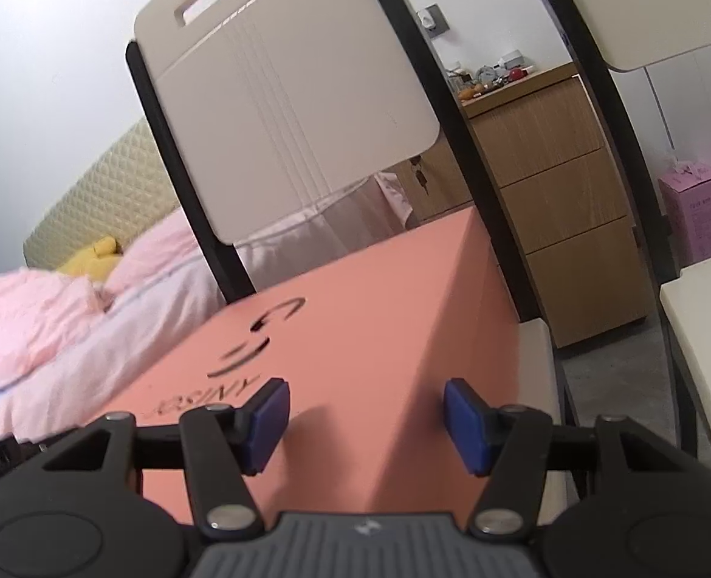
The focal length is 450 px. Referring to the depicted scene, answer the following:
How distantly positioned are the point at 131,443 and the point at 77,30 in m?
2.021

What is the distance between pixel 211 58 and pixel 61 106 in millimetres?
1639

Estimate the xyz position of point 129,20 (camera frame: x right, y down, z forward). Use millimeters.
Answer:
(-839, -979, 1306)

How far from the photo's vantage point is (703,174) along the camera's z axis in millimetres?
804

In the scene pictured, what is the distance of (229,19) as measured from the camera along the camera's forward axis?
0.424 metres

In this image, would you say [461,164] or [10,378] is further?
[10,378]

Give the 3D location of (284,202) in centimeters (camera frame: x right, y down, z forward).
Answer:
(-7.6, -9.3, 47.7)

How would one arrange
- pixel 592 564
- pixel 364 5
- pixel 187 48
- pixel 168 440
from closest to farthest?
pixel 592 564 < pixel 168 440 < pixel 364 5 < pixel 187 48

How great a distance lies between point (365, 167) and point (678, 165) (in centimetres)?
95.4

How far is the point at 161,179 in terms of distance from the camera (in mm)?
1392

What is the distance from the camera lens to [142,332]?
1.533 ft

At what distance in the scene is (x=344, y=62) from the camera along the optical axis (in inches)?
15.66

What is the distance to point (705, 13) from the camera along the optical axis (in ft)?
0.824

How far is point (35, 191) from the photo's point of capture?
1.771 m

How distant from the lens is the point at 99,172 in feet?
4.888

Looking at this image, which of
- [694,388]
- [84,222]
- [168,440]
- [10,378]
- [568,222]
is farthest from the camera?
[84,222]

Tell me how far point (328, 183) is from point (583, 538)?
429 millimetres

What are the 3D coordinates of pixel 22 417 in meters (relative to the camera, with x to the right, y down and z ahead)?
(-0.310, 0.121, 0.327)

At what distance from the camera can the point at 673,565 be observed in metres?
0.039

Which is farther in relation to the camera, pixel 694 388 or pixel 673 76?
pixel 673 76

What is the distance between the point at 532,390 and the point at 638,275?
694 millimetres

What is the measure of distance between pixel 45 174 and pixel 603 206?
2168 mm
